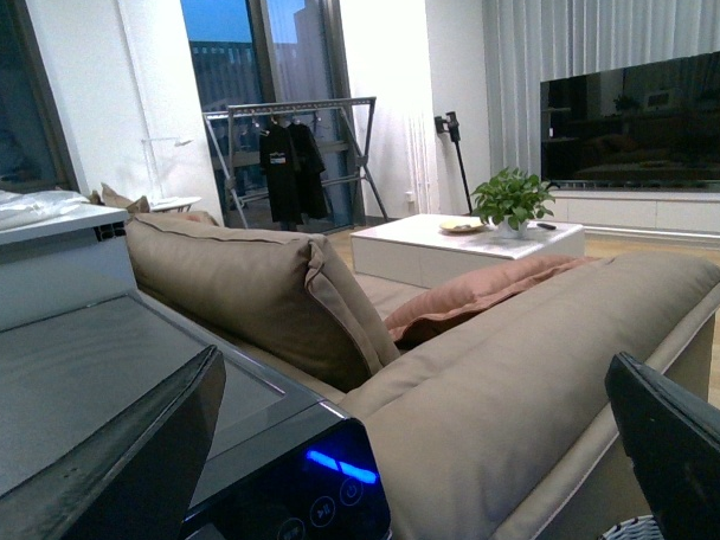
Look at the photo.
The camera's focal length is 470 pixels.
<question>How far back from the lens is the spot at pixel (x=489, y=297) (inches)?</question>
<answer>About 35.8 in from the camera.</answer>
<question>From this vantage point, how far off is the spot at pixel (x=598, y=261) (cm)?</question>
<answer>Its depth is about 92.5 cm.</answer>
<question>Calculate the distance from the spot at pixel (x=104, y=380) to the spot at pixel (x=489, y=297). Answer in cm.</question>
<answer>Somewhere around 69.3 cm.</answer>
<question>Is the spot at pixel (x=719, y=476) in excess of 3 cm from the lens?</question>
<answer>yes</answer>
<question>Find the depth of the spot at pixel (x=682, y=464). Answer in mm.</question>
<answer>Approximately 77 mm.</answer>
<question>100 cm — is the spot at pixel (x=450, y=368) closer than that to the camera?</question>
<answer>yes</answer>
